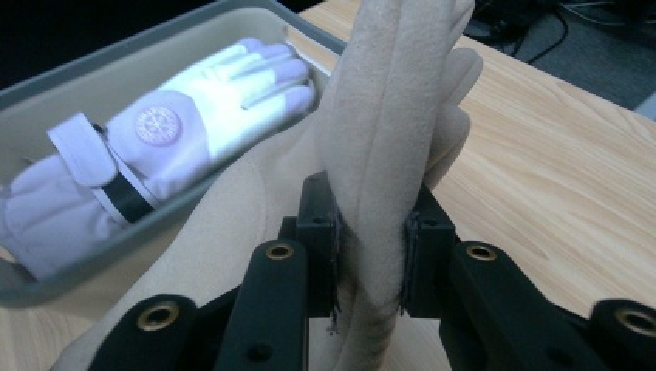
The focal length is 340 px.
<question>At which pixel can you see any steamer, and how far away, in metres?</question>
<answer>The camera can't see the steamer from here.</answer>
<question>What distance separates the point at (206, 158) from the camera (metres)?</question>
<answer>Roughly 0.231 m.</answer>
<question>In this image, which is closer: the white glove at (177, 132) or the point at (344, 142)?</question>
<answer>The nearer one is the point at (344, 142).</answer>
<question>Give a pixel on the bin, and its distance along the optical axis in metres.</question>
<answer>(93, 70), 0.281 m</answer>
